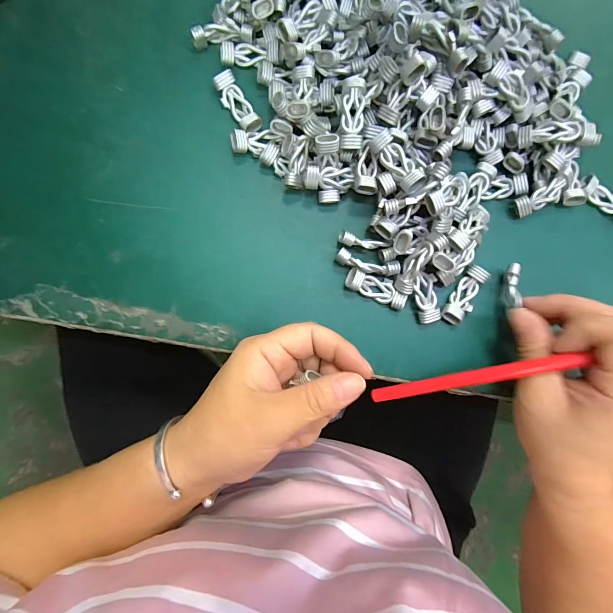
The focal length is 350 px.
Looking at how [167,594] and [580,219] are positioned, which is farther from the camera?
[580,219]

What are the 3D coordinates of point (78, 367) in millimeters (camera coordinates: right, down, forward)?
(-255, 69, 391)

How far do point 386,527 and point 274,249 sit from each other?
0.22 metres

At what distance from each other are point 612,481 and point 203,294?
275mm

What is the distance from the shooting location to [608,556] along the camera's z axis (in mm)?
211

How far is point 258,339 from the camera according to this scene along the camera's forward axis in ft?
0.67

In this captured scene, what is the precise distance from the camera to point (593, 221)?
26.9cm

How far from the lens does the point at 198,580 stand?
17.1 centimetres

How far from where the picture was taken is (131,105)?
0.25 metres

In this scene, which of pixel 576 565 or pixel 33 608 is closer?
pixel 33 608

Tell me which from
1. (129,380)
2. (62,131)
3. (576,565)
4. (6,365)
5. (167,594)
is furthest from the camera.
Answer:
(6,365)

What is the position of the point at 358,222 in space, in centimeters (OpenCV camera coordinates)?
(3.8, -6.2, 25.7)

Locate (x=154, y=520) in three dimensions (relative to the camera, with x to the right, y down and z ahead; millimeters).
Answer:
(-90, 126, 207)

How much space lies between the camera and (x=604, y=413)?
0.18m

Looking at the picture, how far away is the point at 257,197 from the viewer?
254mm

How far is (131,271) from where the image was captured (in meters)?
0.24

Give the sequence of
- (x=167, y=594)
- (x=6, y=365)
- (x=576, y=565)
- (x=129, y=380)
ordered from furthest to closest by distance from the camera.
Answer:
1. (x=6, y=365)
2. (x=129, y=380)
3. (x=576, y=565)
4. (x=167, y=594)

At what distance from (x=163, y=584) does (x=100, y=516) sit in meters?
0.06

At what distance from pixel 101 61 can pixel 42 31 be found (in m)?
0.05

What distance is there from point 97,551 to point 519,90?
39.7 centimetres

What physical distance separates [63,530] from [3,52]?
0.32 metres

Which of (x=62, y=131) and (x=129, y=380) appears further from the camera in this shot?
(x=129, y=380)

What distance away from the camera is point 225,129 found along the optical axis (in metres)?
0.25
